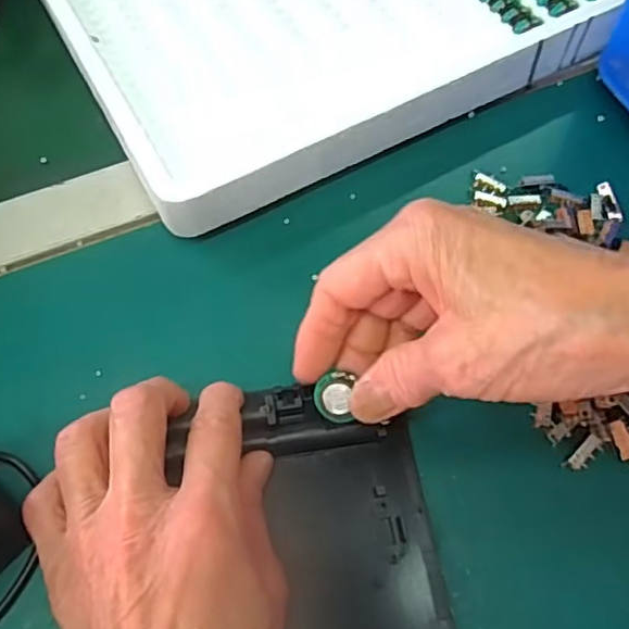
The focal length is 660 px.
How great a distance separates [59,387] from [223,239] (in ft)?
0.350

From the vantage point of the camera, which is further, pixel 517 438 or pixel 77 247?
pixel 77 247

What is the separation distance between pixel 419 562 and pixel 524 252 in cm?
13.4

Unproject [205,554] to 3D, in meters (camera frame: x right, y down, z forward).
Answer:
(-0.035, 0.077, 0.211)

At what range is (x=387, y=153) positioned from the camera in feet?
1.132

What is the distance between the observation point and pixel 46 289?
1.040ft

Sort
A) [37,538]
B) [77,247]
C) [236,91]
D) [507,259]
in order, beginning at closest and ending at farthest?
[507,259], [37,538], [77,247], [236,91]

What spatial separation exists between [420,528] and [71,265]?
0.207m

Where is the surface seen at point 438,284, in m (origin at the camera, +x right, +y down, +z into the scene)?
(0.039, -0.010, 0.211)

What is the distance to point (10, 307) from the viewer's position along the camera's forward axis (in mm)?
314

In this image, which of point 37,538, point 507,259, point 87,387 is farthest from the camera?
point 87,387

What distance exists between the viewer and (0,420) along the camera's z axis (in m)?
0.284

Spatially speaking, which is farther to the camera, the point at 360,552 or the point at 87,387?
the point at 87,387

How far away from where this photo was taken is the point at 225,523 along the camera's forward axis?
0.218m

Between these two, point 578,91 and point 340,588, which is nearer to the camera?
point 340,588

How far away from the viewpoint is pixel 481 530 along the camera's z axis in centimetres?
27.3

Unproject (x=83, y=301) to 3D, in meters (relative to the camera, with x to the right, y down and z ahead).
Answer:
(-0.113, -0.007, 0.314)

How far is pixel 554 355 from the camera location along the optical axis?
19.0cm

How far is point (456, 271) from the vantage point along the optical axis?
8.07 inches

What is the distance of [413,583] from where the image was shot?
0.261 metres

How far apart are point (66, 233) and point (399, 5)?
230 millimetres

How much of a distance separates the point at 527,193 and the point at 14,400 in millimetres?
268

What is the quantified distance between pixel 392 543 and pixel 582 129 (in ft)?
0.832
